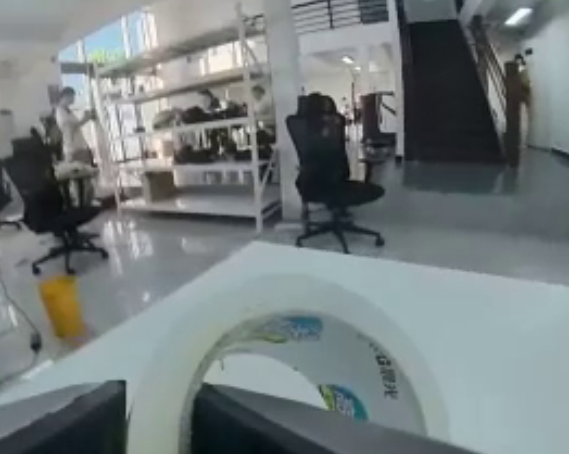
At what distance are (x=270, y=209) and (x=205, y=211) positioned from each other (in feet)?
2.21

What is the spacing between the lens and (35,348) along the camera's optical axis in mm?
1347

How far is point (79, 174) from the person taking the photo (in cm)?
242.1

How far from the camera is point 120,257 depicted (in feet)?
8.36

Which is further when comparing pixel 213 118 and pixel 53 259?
pixel 213 118

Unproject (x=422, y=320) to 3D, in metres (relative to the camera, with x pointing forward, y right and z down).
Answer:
(0.431, 0.181, 0.118)

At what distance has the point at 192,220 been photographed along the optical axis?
3.46 m

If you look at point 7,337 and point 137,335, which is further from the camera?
point 7,337

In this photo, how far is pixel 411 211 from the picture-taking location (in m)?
3.32

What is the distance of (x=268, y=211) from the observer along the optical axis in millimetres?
3398

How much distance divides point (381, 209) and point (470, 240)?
0.92 metres

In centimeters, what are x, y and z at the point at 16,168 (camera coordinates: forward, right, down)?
(192.8, -203.4, -47.2)

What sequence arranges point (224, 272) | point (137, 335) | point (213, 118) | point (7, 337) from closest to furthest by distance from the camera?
point (137, 335) → point (224, 272) → point (7, 337) → point (213, 118)

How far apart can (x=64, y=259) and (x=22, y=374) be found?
4.999 feet

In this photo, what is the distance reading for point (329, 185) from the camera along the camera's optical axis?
2670 mm

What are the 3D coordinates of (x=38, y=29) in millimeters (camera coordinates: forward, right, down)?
(3137, -3127, -2790)

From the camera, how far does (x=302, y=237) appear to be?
9.240 ft

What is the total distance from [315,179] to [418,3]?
537.2cm

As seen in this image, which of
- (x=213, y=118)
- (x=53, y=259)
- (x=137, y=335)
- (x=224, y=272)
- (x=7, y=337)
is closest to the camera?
(x=137, y=335)

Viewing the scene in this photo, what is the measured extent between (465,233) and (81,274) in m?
3.16

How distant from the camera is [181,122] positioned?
10.428ft

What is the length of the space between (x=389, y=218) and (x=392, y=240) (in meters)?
0.47
